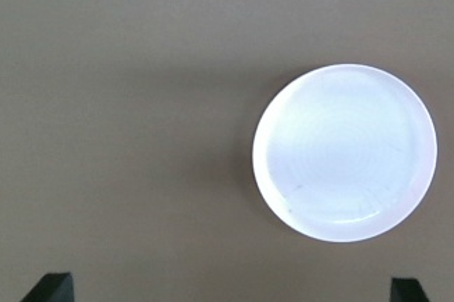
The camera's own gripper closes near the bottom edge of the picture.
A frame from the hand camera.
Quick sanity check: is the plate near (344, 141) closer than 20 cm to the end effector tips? nope
